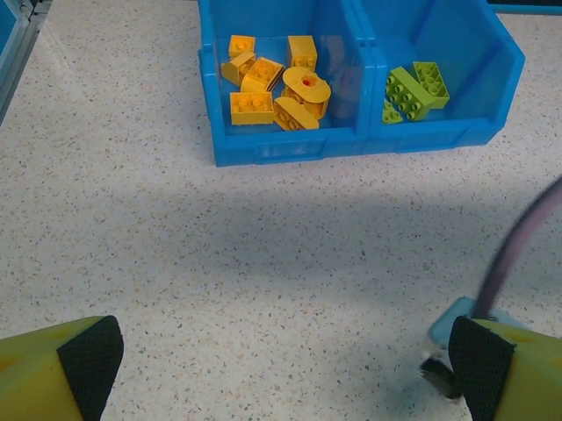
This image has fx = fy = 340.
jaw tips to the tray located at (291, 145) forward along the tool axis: 26 centimeters
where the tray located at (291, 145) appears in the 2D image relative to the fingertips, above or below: above
